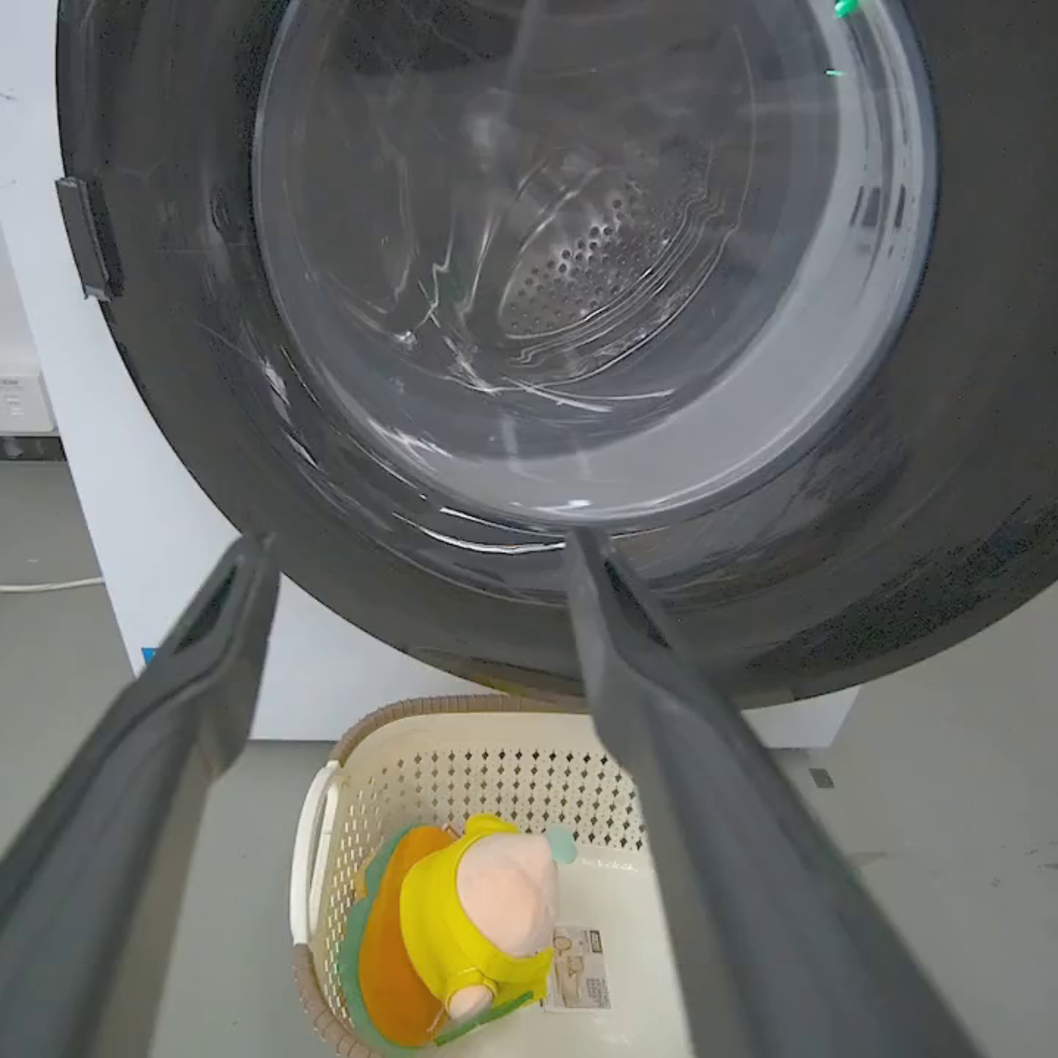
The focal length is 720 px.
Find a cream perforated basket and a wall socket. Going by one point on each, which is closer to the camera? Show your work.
Cream perforated basket: pixel (443, 758), depth ≈ 53.8 cm
Wall socket: pixel (12, 379), depth ≈ 104.2 cm
Compare the depths: 53.8 < 104.2
Answer: cream perforated basket
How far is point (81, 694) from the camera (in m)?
0.735
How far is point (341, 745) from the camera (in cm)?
47.7
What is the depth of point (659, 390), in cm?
46.9
